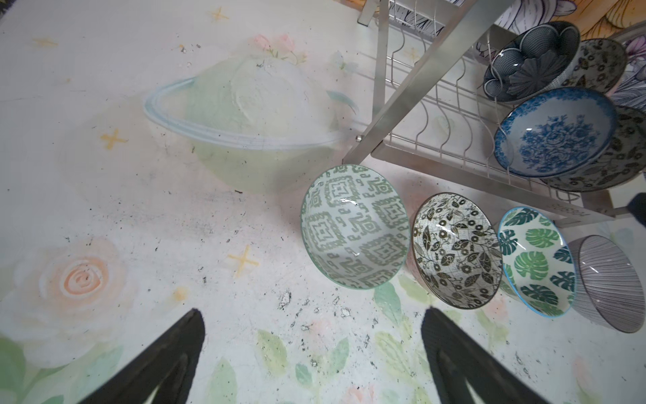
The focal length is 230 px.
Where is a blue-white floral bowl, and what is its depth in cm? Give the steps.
Pixel: (557, 131)
Edge pixels: (536, 96), (574, 169)
Size in the image = sqrt((574 - 536)^2 + (169 - 96)^2) = 82 px
Actual size ≈ 10.7 cm
Depth = focal length * actual size / size in the image = 230 * 10.7 / 82 = 30.0 cm
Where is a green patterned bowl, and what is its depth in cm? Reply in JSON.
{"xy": [355, 228], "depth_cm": 27.6}
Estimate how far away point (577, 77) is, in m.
0.377
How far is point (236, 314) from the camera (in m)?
0.228
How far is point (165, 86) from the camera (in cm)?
27.6
